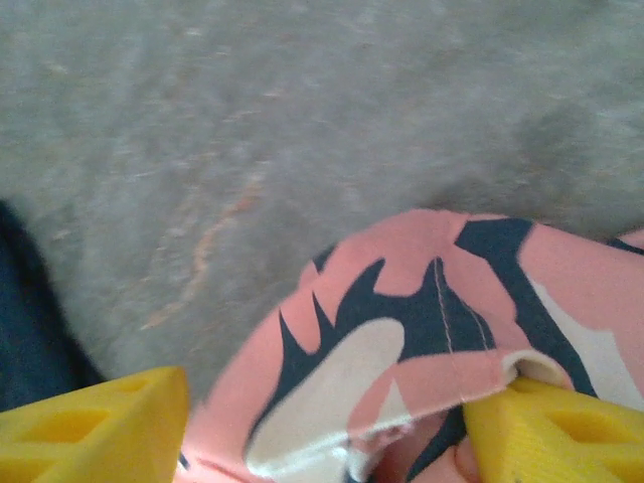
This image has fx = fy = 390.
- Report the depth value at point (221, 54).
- 22.7 cm, roughly.
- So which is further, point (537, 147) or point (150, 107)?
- Probably point (150, 107).
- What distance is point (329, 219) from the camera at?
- I'd estimate 21.7 cm.
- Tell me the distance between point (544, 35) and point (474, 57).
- Roughly 2.7 cm in a straight line.
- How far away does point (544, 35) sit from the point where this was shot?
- Roughly 15.4 cm from the viewpoint.
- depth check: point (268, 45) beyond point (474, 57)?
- yes
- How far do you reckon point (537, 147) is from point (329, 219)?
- ~10.6 cm
